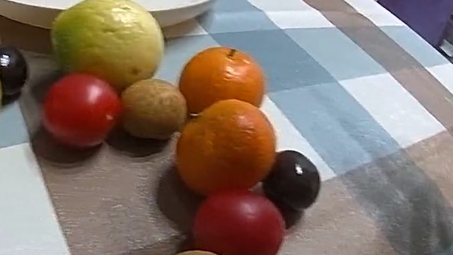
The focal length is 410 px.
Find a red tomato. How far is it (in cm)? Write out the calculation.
Location: (239, 227)
Opposite edges: (199, 207), (280, 247)
Size in pixels = √((280 - 199)² + (247 - 207)²) = 90 px
Physical size ≈ 3.2 cm
Distance from the camera = focal length × physical size / size in pixels = 410 × 3.2 / 90 = 14.6 cm
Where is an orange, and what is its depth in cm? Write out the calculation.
Location: (225, 146)
Opposite edges: (175, 154), (276, 138)
Size in pixels = √((276 - 175)² + (154 - 138)²) = 102 px
Physical size ≈ 3.9 cm
Distance from the camera = focal length × physical size / size in pixels = 410 × 3.9 / 102 = 15.7 cm
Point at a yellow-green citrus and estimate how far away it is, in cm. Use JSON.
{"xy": [109, 41], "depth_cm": 17.0}
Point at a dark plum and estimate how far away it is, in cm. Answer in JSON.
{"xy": [292, 179], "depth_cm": 15.7}
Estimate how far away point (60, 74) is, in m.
0.21
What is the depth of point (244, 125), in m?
0.15
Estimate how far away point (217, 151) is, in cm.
14.5
